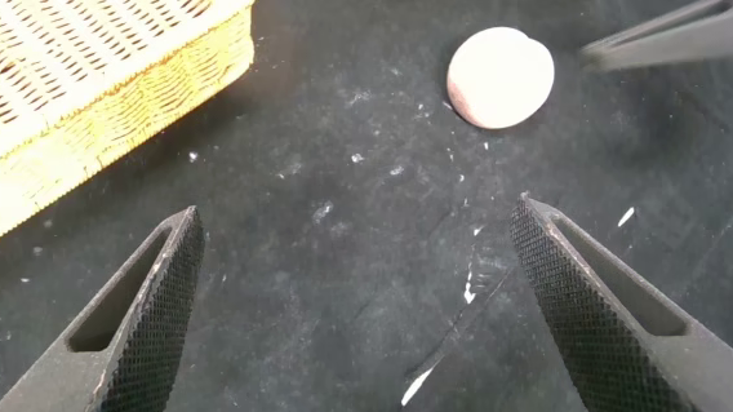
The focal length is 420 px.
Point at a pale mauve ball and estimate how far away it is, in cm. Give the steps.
Location: (502, 70)
Endpoints: (448, 78), (552, 78)
Size in the image = 552 - 448 = 104 px
Real size ≈ 6.9 cm
Distance = focal length × real size / size in the image = 420 × 6.9 / 104 = 27.9 cm
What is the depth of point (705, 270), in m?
0.32
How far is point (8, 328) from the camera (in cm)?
22.1
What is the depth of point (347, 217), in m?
0.27
